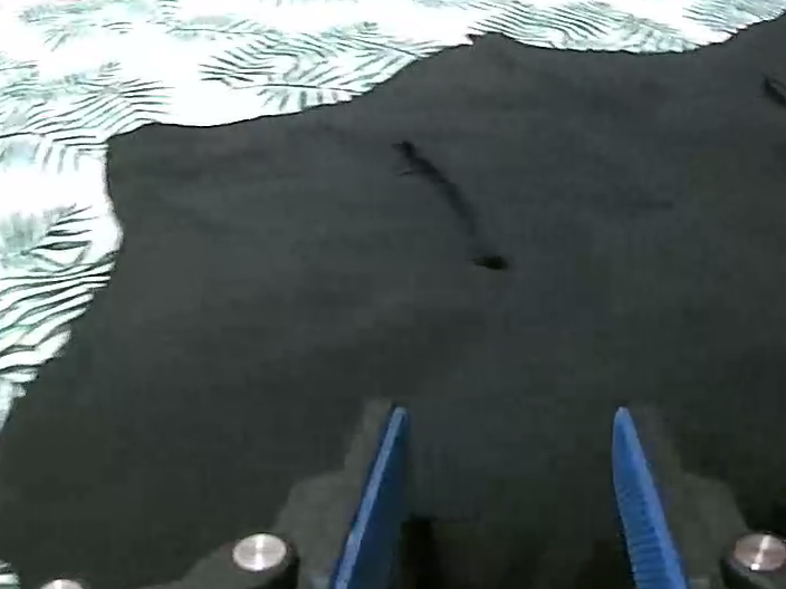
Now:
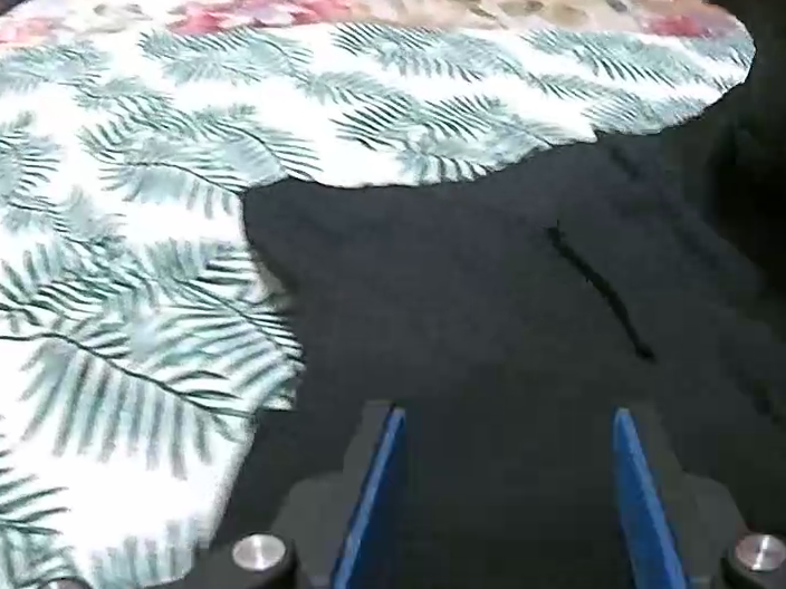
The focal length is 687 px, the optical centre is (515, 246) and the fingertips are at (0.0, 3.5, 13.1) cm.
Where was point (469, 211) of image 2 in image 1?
[316, 136]
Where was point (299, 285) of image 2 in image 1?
[130, 238]
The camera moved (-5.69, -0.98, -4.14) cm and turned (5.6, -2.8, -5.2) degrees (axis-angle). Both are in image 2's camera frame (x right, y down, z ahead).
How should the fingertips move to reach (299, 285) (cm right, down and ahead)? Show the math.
In image 1: (130, 238)
Lens distortion: too large to triangulate
Estimated depth: about 30.9 cm
Right of the camera: about -10.1 cm
Down from the camera: about 1.8 cm
Offset = (right, down, depth) - fingertips = (-10.1, 1.8, 30.9) - (0.0, 3.5, 13.1) = (-10.1, -1.7, 17.8) cm
Between the fingers? no
